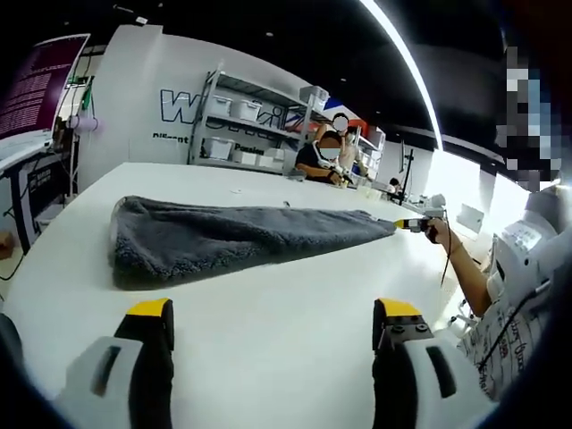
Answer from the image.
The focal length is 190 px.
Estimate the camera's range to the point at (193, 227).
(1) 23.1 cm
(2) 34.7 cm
1
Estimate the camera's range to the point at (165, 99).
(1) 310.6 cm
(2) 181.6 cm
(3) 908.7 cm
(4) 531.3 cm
2
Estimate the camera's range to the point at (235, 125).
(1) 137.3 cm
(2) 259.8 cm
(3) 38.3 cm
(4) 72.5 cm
2
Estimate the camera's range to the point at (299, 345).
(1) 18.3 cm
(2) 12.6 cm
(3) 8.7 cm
2
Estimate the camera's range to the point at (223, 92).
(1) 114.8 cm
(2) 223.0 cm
2
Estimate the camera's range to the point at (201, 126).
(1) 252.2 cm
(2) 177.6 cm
2
